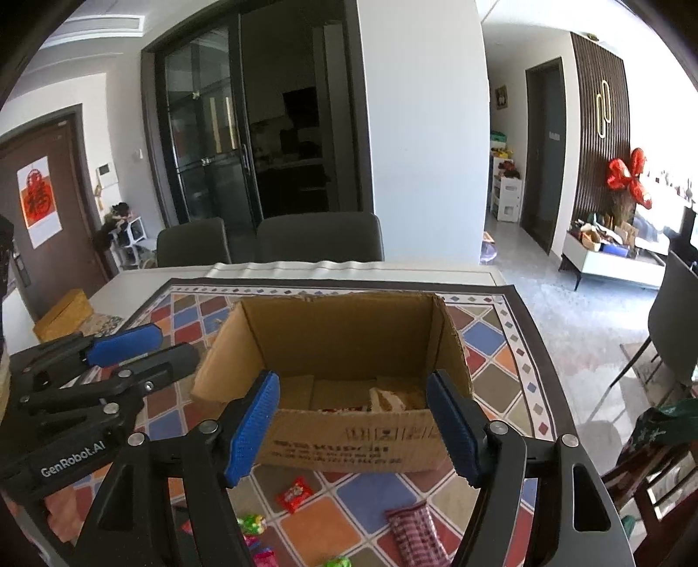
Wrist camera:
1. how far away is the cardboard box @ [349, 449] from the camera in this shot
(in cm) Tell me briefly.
It's 20.8 cm away.
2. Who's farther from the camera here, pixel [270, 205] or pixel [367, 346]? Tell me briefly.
Pixel [270, 205], I'd say.
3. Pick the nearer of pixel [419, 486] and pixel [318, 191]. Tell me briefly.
Should be pixel [419, 486].
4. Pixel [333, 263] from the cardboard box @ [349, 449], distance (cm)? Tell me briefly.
The distance is about 53.5 cm.
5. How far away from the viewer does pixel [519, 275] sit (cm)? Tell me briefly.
Estimated at 192.8 cm.
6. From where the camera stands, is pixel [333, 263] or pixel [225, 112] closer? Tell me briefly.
Pixel [333, 263] is the nearer one.
